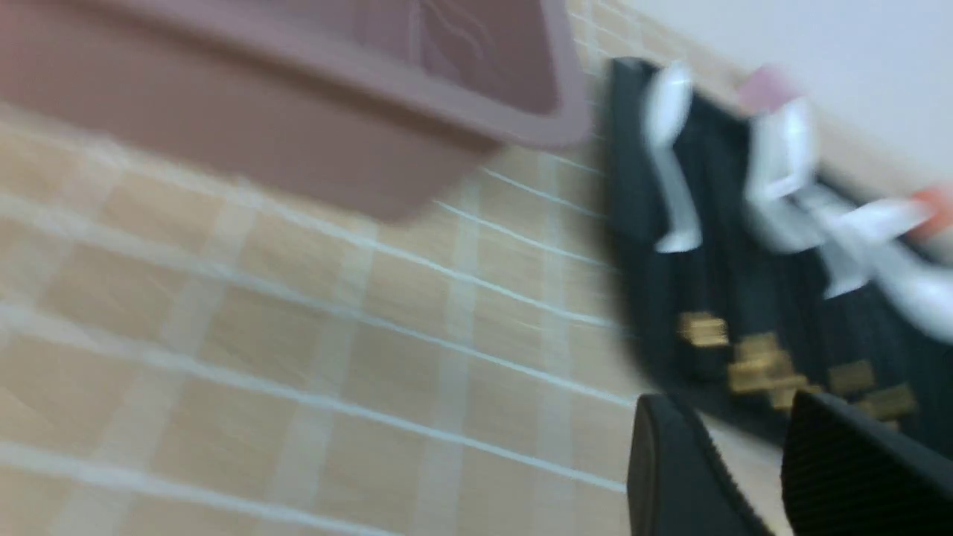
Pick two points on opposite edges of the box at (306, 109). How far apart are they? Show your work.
Real span: about 20.1 cm
Edge pixels: (31, 109), (591, 109)
Apparent span = 591 - 31 = 560 px
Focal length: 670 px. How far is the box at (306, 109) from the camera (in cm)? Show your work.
Depth = focal length * real span / apparent span = 670 * 20.1 / 560 = 24.0 cm
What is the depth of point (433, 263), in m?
0.303
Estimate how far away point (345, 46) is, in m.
0.203
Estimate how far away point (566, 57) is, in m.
0.276
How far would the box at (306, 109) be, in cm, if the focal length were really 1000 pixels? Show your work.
Depth = focal length * real span / apparent span = 1000 * 20.1 / 560 = 35.9 cm
